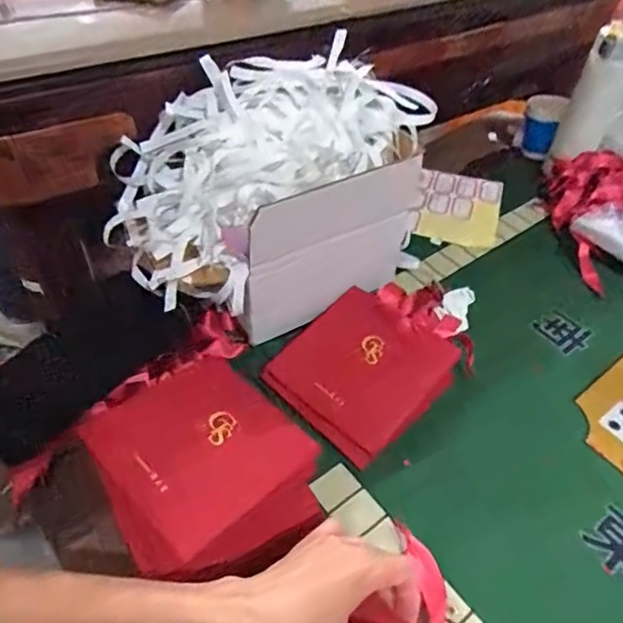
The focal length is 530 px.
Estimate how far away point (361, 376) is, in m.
0.53
